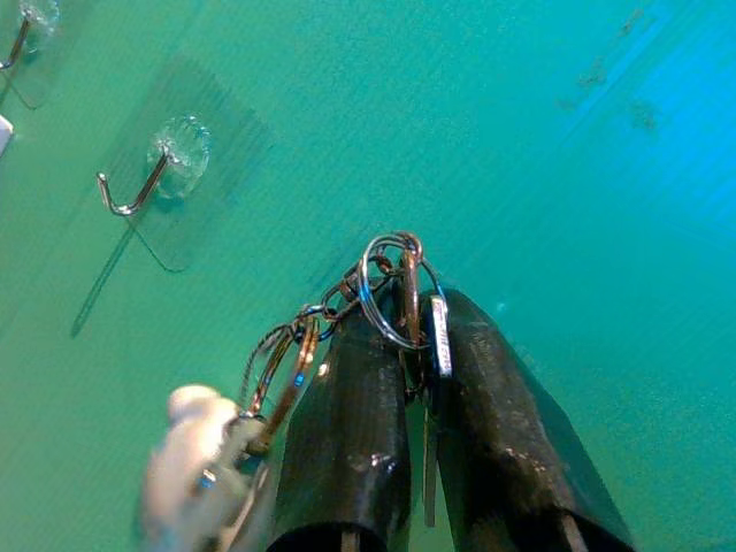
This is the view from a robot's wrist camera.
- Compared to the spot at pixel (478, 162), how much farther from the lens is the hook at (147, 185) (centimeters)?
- 4.7cm
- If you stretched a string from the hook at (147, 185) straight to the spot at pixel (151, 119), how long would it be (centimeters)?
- 2.5cm
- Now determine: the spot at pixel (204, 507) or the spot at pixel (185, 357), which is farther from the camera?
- The spot at pixel (185, 357)
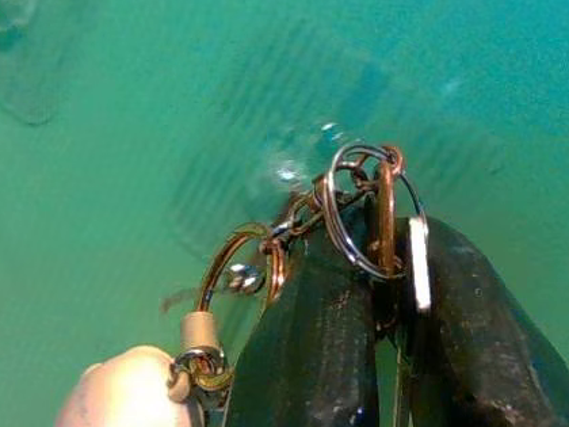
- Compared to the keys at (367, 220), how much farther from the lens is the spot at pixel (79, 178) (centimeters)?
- 4.8cm
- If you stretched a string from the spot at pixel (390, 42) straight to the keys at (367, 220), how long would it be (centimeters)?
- 3.7cm
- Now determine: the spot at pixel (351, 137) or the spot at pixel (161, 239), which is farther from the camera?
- The spot at pixel (161, 239)
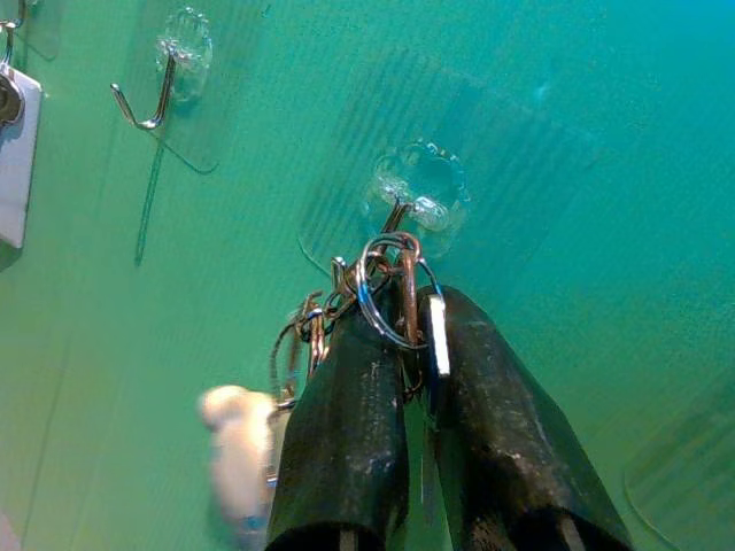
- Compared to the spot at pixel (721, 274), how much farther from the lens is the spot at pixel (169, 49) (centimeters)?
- 7.3cm
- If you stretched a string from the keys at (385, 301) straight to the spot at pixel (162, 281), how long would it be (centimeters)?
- 11.3cm
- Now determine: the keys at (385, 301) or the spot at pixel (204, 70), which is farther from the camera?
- The spot at pixel (204, 70)
